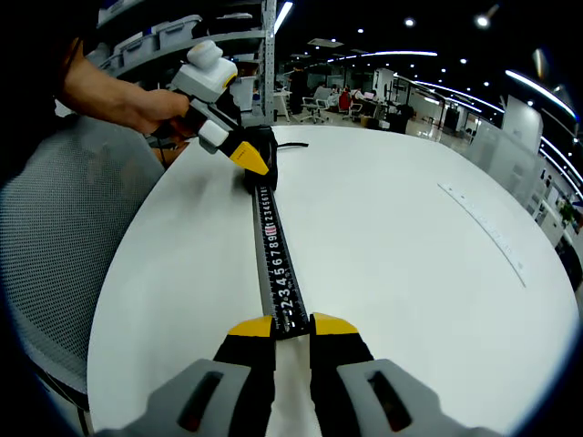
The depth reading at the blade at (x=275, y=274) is 14.5 centimetres.
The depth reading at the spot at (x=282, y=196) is 26.2 centimetres.
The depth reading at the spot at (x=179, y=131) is 21.1 centimetres.
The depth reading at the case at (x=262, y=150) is 23.6 centimetres.
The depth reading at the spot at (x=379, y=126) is 396.7 centimetres.
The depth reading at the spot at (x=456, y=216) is 25.0 centimetres.
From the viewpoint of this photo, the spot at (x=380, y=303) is 14.5 centimetres away.
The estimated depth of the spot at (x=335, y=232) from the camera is 21.2 centimetres.
